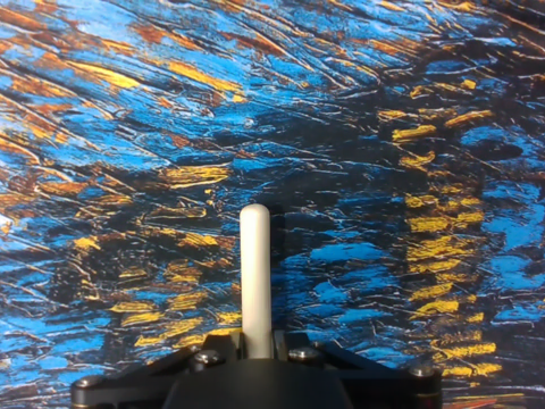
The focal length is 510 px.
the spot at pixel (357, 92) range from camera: 27 cm
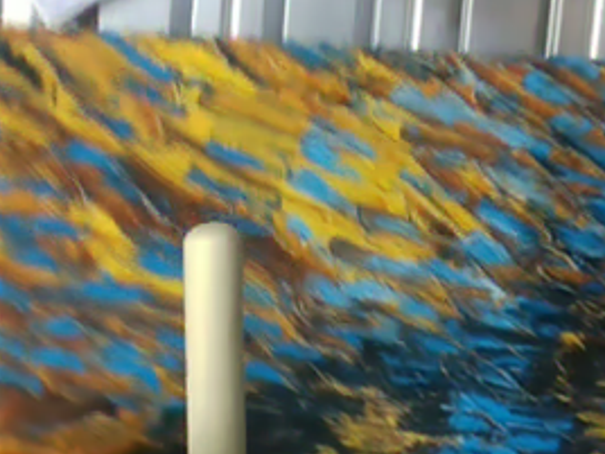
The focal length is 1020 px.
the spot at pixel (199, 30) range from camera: 42 cm
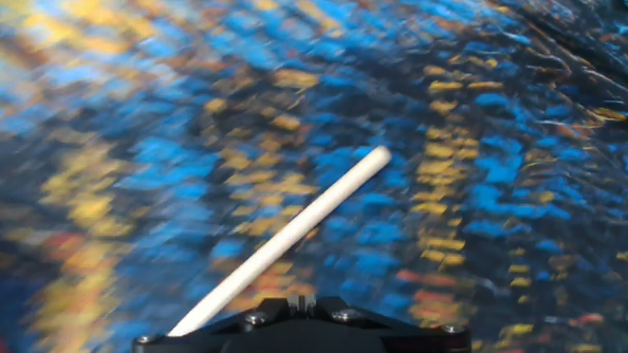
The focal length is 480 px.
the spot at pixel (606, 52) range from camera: 39 cm
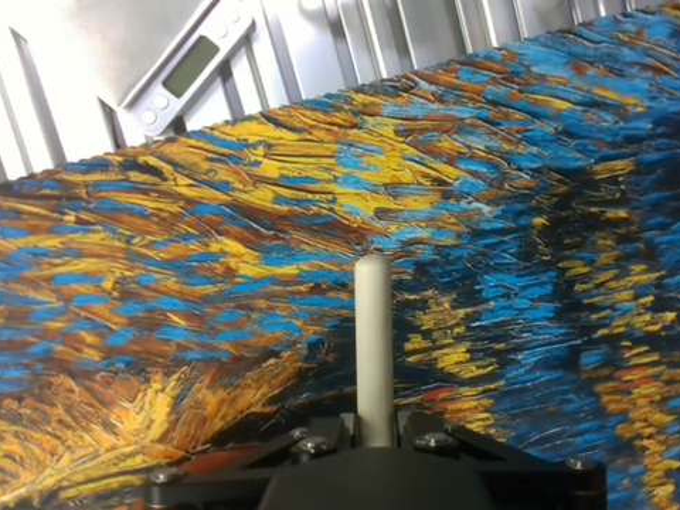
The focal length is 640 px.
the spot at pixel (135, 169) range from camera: 42 cm
